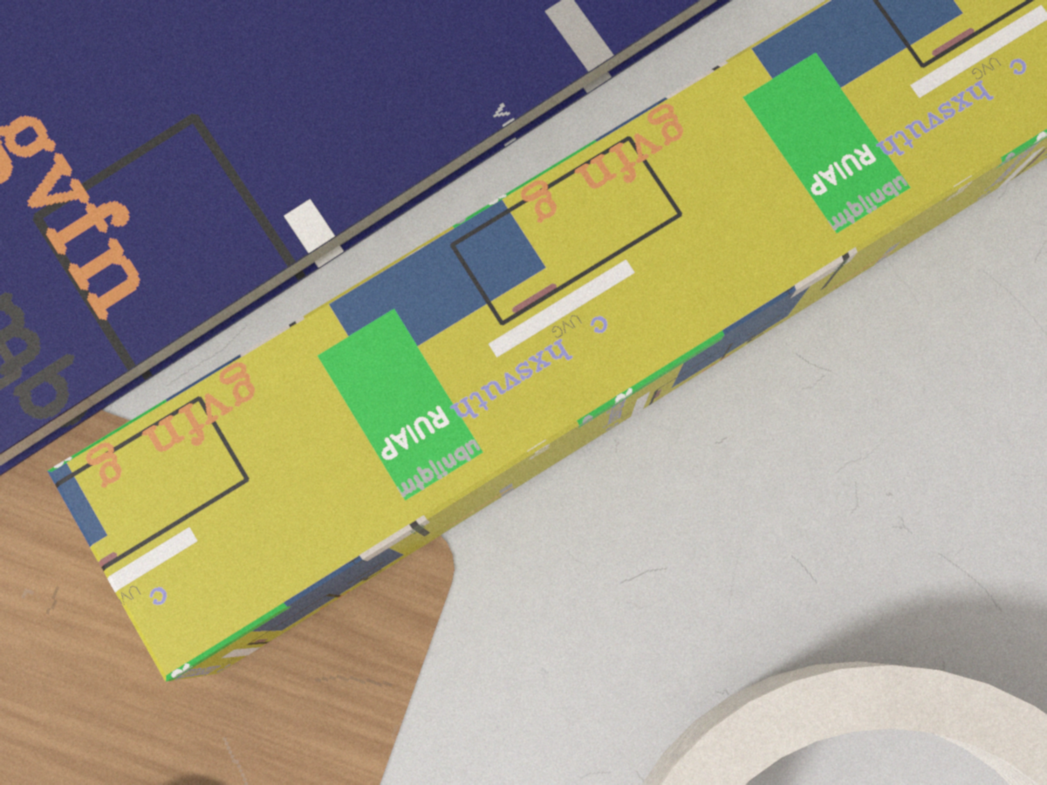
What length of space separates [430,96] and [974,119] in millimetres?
101

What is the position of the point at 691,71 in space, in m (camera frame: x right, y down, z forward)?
(0.034, -0.066, 0.278)

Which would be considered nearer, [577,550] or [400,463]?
[400,463]

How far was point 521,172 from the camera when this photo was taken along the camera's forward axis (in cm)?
27.6

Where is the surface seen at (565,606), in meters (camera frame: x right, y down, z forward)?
(0.008, 0.041, 0.261)

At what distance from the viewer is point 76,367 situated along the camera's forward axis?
0.848ft

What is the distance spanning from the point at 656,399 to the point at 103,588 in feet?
0.372

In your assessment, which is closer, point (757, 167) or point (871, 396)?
point (757, 167)

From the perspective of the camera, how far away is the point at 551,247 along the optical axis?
0.234 metres

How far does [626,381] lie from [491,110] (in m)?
0.068

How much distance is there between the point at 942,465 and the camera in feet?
0.865

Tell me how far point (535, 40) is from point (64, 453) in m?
0.123

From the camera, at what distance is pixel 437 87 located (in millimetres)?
266

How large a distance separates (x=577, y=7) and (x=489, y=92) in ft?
0.081

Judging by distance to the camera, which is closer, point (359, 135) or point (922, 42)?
point (922, 42)

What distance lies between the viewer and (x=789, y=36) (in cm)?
24.0

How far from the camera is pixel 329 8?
0.269m

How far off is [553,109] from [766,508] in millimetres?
91

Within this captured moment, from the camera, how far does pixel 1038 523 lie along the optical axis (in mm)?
261

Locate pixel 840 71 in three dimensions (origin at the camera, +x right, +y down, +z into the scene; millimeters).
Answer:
(56, -56, 238)

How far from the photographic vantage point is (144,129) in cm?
26.6
